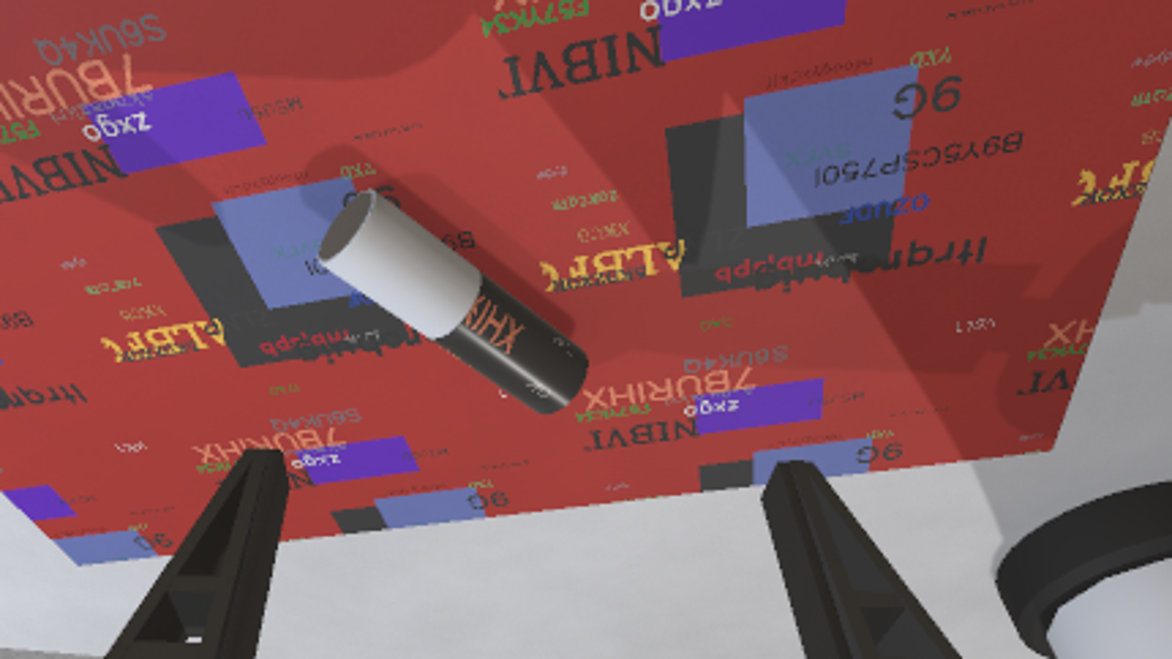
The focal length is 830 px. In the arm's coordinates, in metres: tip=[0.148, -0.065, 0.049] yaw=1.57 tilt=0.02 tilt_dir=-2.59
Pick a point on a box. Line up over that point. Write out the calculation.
Box: pixel (538, 12)
Spot straight below the gripper: (524, 371)
Gap right in the picture ≈ -0.001 m
Gap up in the picture ≈ 0.057 m
Picture right, in the arm's axes = (cos(yaw), sin(yaw)) = (cos(1.57), sin(1.57)) = (0.001, 1.000)
Picture up, in the arm's axes = (-sin(yaw), cos(yaw)) = (-1.000, 0.001)
Move = gap right × picture right + gap up × picture up = -0.001 × (0.001, 1.000) + 0.057 × (-1.000, 0.001) = (-0.057, -0.001) m
Target = tip + move = (0.148, -0.065) + (-0.057, -0.001) = (0.091, -0.066) m
Distance to move = √((-0.057)² + (-0.001)²) = 0.057 m
Lined up before moving (within 0.02 m)? 0.057 ≥ 0.02, so no
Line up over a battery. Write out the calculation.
Battery: pixel (451, 303)
Spot straight below the gripper: (524, 371)
Gap right in the picture ≈ -0.012 m
Gap up in the picture ≈ 0.015 m
Picture right, in the arm's axes = (cos(yaw), sin(yaw)) = (cos(1.57), sin(1.57)) = (0.001, 1.000)
Picture up, in the arm's axes = (-sin(yaw), cos(yaw)) = (-1.000, 0.001)
Move = gap right × picture right + gap up × picture up = -0.012 × (0.001, 1.000) + 0.015 × (-1.000, 0.001) = (-0.015, -0.012) m
Target = tip + move = (0.148, -0.065) + (-0.015, -0.012) = (0.133, -0.077) m
Distance to move = √((-0.015)² + (-0.012)²) = 0.019 m
Lined up before moving (within 0.02 m)? 0.019 < 0.02, so yes
